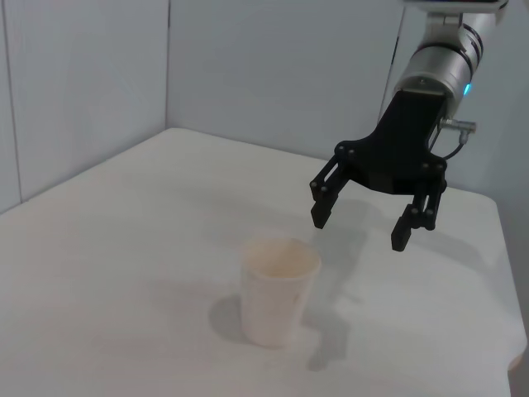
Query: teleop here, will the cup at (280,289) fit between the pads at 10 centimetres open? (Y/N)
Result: Y
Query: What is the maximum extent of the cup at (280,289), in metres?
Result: 0.099 metres
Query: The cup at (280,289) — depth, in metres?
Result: 0.413 metres
